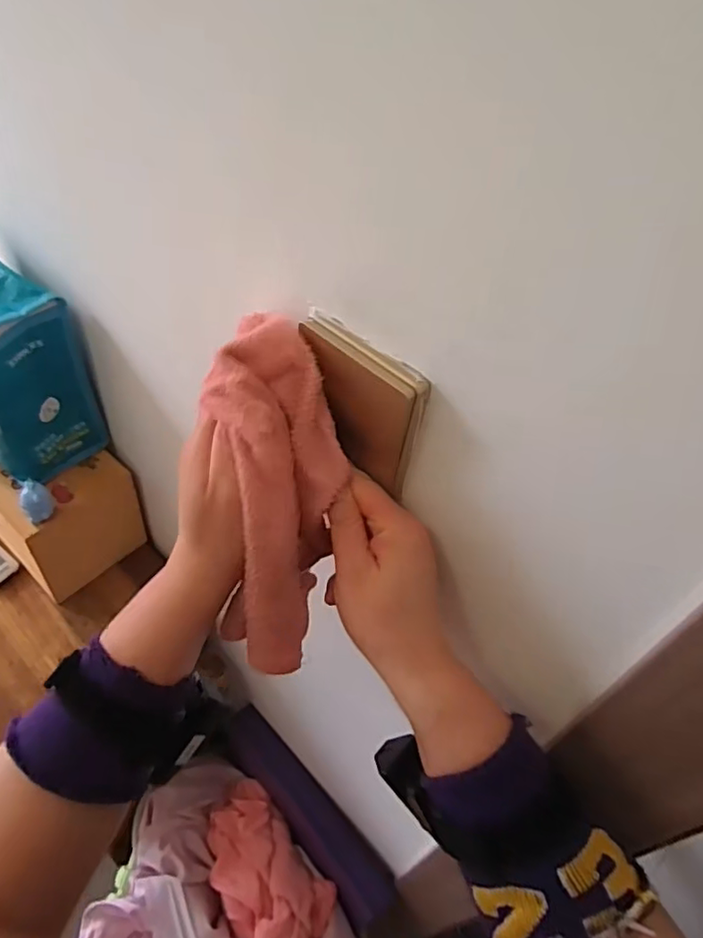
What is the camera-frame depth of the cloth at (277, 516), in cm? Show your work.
Edge pixels: (264, 312), (296, 670)
True span parallel to the image plane ≈ 20.8 cm
Span in pixels = √((296 − 264)² + (670 − 312)²) = 359 px
Focal length ≈ 600 px
Depth = focal length × true span / span in pixels = 600 × 20.8 / 359 = 34.8 cm
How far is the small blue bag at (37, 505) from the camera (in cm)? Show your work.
Edge pixels: (35, 481), (35, 525)
True span parallel to the image plane ≈ 5.1 cm
Span in pixels = 525 − 481 = 44 px
Depth = focal length × true span / span in pixels = 600 × 5.1 / 44 = 69.5 cm
